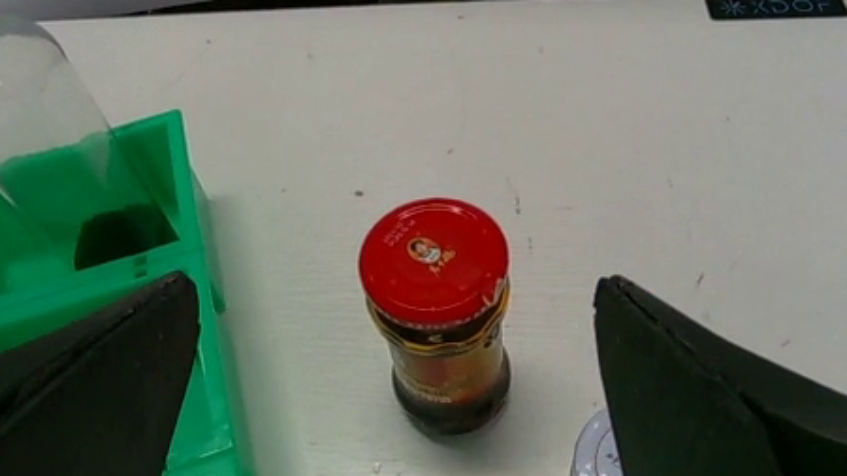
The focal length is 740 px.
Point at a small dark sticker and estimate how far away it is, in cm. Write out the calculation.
Location: (778, 8)
Opposite edges: (706, 8), (844, 4)
Span in pixels = √((844 − 706)² + (8 − 4)²) = 138 px
Physical span ≈ 11.2 cm
Distance = focal length × physical span ÷ span in pixels = 740 × 11.2 ÷ 138 = 60.1 cm
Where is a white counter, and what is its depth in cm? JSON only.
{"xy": [669, 160], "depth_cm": 51.9}
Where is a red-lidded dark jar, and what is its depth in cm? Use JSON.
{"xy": [439, 315], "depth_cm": 30.7}
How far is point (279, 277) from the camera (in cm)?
48.9
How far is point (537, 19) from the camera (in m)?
0.628
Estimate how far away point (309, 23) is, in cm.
65.3
